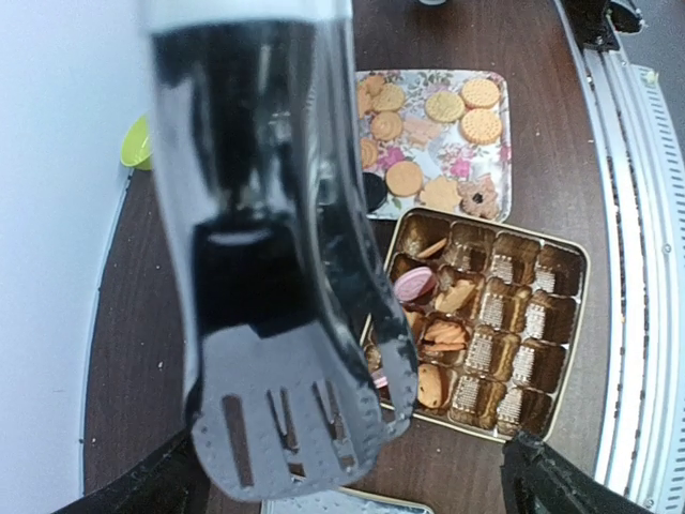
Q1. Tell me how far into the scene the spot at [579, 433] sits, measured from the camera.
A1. About 0.281 m.

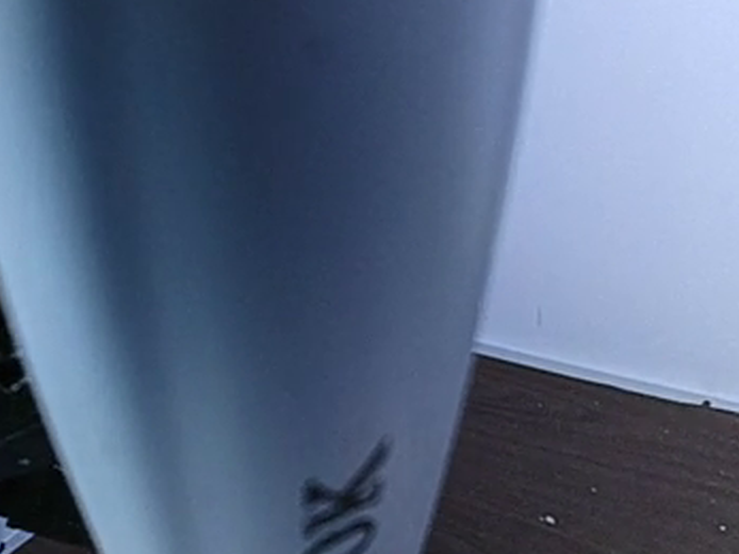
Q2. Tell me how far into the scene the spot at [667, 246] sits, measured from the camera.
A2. About 0.603 m.

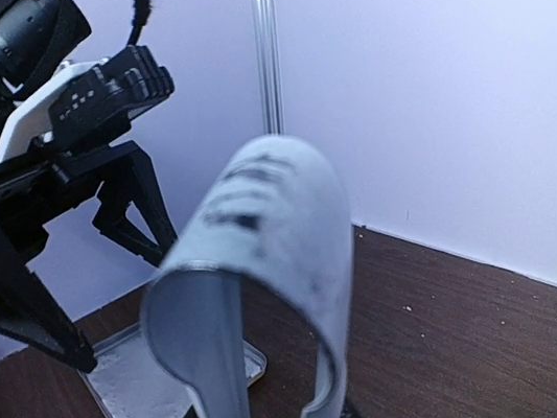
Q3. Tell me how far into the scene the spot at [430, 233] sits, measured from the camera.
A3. About 0.618 m.

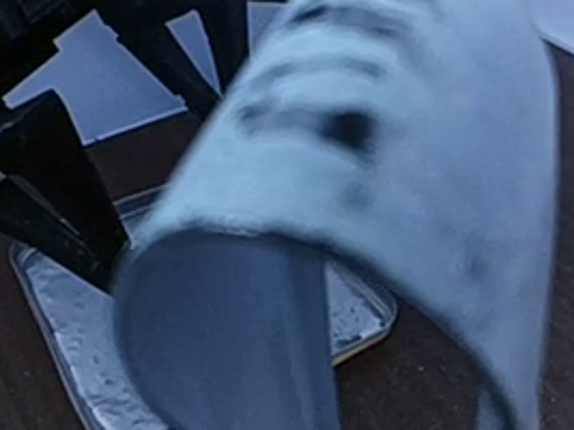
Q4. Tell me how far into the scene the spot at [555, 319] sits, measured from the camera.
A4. About 0.418 m.

